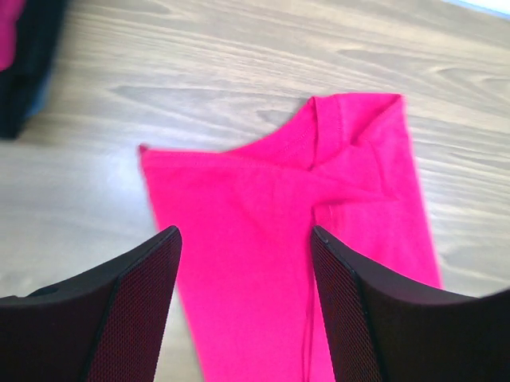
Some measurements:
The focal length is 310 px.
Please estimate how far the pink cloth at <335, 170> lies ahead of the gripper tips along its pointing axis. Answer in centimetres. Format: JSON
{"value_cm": 11.1}
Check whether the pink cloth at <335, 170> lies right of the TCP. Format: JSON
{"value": true}
